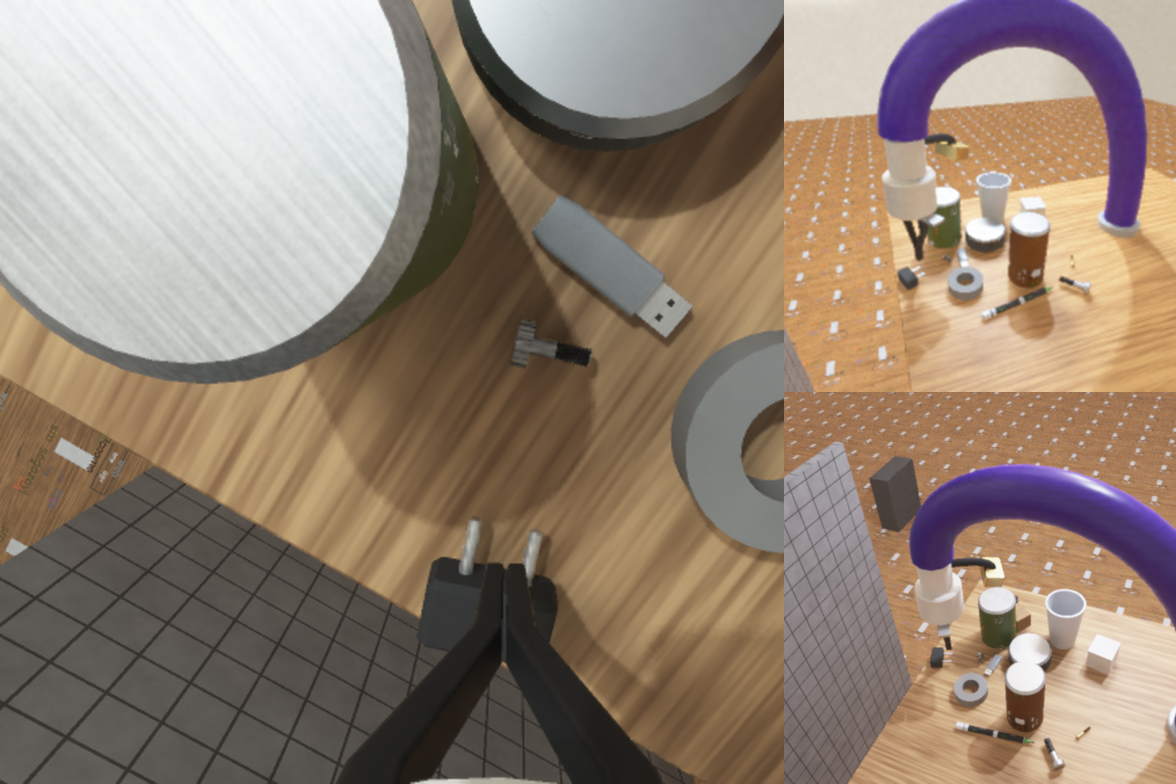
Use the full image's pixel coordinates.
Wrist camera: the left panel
Distance from the claw tips to the plug at (609, 265) is estimated at 9.3 cm.
Looking down the gripper's axis, the fingertips are behind the charger at (462, 591) by 2.1 cm.
Pointing the TCP at the bolt means moving it in the image up.
To be in line with the bolt, the fingertips should slide 1.1 cm to the right.
The lateral offset of the charger at (462, 591) from the gripper fingertips is 1.3 cm to the left.
